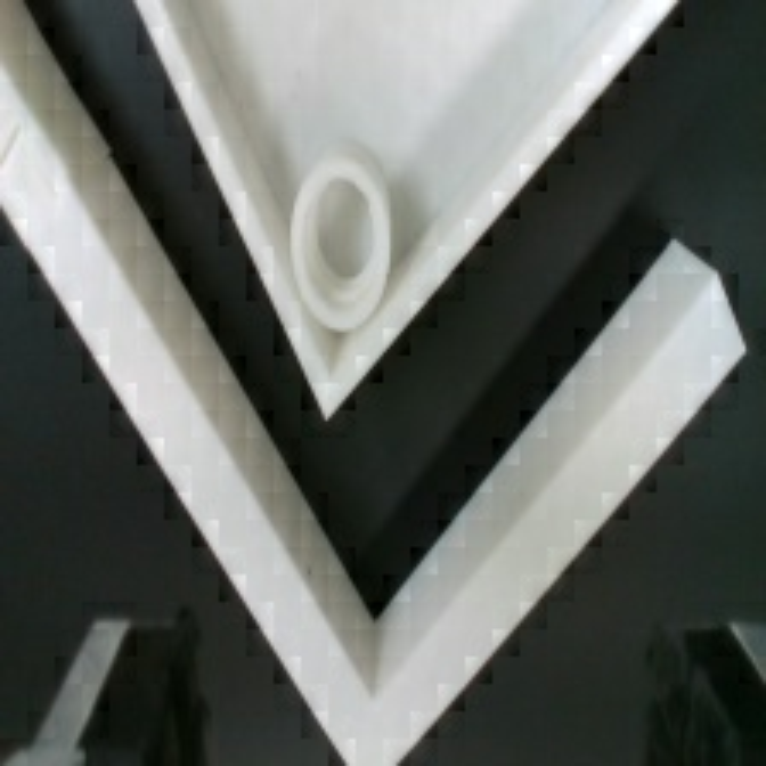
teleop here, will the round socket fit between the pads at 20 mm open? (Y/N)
N
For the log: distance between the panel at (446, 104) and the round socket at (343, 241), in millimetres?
46
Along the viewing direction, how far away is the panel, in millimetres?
191
